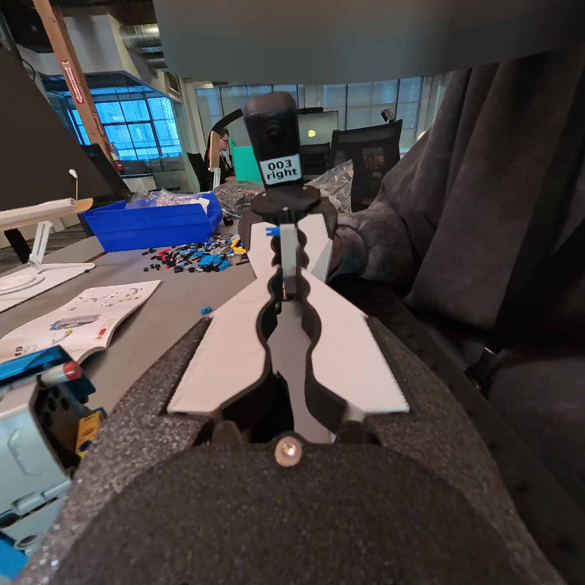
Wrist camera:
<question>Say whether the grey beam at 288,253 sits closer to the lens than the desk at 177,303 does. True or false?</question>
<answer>true</answer>
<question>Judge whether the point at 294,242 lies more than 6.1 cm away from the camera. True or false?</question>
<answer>true</answer>
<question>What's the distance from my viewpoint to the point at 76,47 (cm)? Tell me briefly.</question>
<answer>The z-distance from the camera to the point at 76,47 is 406 cm.</answer>
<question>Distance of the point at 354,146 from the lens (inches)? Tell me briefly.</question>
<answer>The point at 354,146 lies at roughly 57 in from the camera.</answer>
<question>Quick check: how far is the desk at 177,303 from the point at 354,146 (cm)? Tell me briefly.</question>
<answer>Between the desk at 177,303 and the point at 354,146, the distance is 150 cm.</answer>
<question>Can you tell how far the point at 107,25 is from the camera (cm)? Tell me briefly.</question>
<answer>Relative to the camera, the point at 107,25 sits at a depth of 399 cm.</answer>
